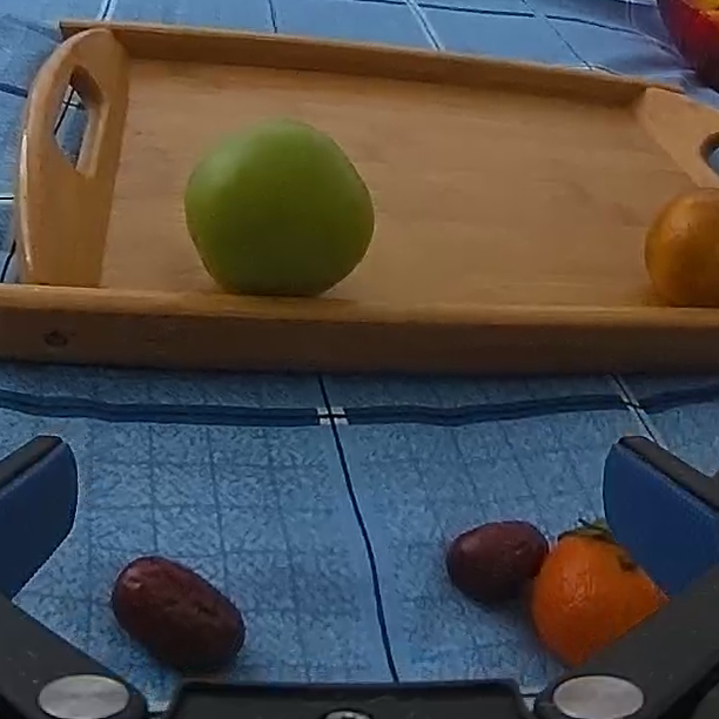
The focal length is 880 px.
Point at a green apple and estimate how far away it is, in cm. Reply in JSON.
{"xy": [277, 206], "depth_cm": 26.6}
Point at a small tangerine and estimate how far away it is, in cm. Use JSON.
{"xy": [586, 597], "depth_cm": 18.8}
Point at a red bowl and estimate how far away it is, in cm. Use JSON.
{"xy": [704, 45], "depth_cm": 61.8}
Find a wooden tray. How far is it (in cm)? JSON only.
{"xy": [469, 92], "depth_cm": 49.5}
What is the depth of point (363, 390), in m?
0.276
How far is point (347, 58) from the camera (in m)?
0.485
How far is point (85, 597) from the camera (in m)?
0.188
